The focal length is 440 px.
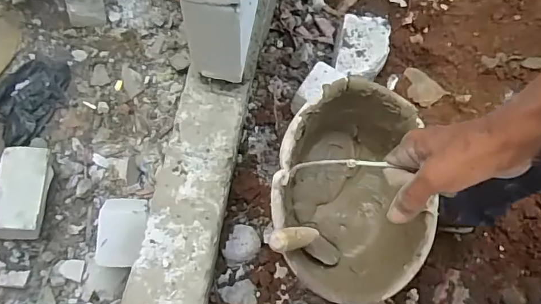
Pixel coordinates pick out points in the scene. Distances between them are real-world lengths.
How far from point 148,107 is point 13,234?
1.533 ft

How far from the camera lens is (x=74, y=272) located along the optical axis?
1.050 metres

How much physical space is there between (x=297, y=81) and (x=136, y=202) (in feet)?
1.665

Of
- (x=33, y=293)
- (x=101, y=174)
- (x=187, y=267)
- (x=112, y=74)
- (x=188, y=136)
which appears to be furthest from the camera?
(x=112, y=74)

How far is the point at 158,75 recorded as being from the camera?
1309 mm

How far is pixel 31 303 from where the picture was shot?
100.9cm

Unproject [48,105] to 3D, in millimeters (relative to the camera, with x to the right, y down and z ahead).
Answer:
(-608, -127, 1213)

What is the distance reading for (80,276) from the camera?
104.9cm

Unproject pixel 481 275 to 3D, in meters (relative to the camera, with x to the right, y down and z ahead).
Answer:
(0.448, 0.263, 0.945)

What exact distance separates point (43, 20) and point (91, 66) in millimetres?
225

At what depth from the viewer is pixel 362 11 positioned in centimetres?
131.3

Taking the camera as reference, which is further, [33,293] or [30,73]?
[30,73]

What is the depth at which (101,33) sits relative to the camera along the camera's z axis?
135.0 centimetres

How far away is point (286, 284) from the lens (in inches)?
36.64

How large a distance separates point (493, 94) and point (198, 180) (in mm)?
783

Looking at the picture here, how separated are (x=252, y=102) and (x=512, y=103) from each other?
74.5 cm

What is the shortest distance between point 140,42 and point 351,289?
1.029 metres

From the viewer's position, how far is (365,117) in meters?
0.769

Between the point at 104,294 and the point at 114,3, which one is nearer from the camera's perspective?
the point at 104,294

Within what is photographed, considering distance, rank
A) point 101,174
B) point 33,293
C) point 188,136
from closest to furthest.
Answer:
point 188,136, point 33,293, point 101,174

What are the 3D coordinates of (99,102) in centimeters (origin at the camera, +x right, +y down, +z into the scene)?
(-48.3, -13.8, 124.7)

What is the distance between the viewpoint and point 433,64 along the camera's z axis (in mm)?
1187

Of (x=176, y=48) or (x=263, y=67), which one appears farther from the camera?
(x=176, y=48)
